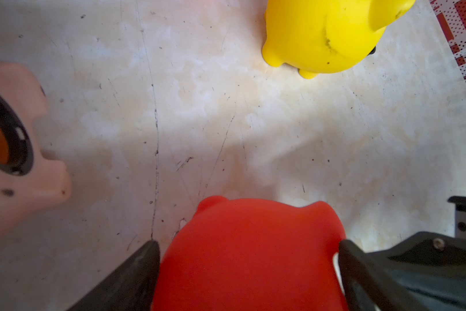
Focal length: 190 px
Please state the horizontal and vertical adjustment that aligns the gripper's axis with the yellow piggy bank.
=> 6.6 cm right; 10.4 cm up
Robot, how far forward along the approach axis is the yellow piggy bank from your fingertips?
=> 11.6 cm
